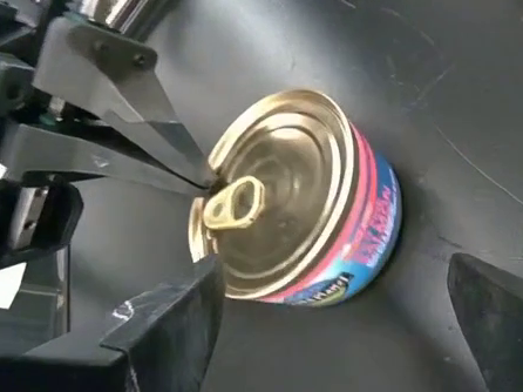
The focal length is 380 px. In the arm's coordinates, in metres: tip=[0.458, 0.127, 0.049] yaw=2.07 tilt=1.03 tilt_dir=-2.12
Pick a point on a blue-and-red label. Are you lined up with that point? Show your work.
Blue-and-red label: pixel (352, 263)
Spot straight below the gripper: (420, 305)
Offset right in the image ≈ -0.012 m
Offset up in the image ≈ 0.011 m
Image right, in the arm's axes = (cos(yaw), sin(yaw)) = (cos(2.07), sin(2.07)) = (-0.479, 0.878)
Image up, in the arm's axes = (-sin(yaw), cos(yaw)) = (-0.878, -0.479)
Move = offset right × image right + offset up × image up = -0.012 × (-0.479, 0.878) + 0.011 × (-0.878, -0.479) = (-0.004, -0.016) m
Target = tip + move = (0.458, 0.127) + (-0.004, -0.016) = (0.454, 0.111) m
Distance to move = √((-0.004)² + (-0.016)²) = 0.016 m
Lined up (within 0.02 m)? 0.016 < 0.02, so yes
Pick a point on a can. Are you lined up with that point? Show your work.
Can: pixel (305, 250)
Spot straight below the gripper: (420, 305)
Offset right in the image ≈ -0.020 m
Offset up in the image ≈ 0.013 m
Image right, in the arm's axes = (cos(yaw), sin(yaw)) = (cos(2.07), sin(2.07)) = (-0.479, 0.878)
Image up, in the arm's axes = (-sin(yaw), cos(yaw)) = (-0.878, -0.479)
Move = offset right × image right + offset up × image up = -0.020 × (-0.479, 0.878) + 0.013 × (-0.878, -0.479) = (-0.002, -0.024) m
Target = tip + move = (0.458, 0.127) + (-0.002, -0.024) = (0.456, 0.103) m
Distance to move = √((-0.002)² + (-0.024)²) = 0.024 m
Lined up (within 0.02 m)? 0.024 ≥ 0.02, so no
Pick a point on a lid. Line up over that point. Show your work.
Lid: pixel (284, 146)
Spot straight below the gripper: (420, 305)
Offset right in the image ≈ -0.027 m
Offset up in the image ≈ 0.057 m
Image right, in the arm's axes = (cos(yaw), sin(yaw)) = (cos(2.07), sin(2.07)) = (-0.479, 0.878)
Image up, in the arm's axes = (-sin(yaw), cos(yaw)) = (-0.878, -0.479)
Move = offset right × image right + offset up × image up = -0.027 × (-0.479, 0.878) + 0.057 × (-0.878, -0.479) = (-0.037, -0.051) m
Target = tip + move = (0.458, 0.127) + (-0.037, -0.051) = (0.421, 0.076) m
Distance to move = √((-0.037)² + (-0.051)²) = 0.063 m
Already lined up (within 0.02 m)? 0.063 ≥ 0.02, so no
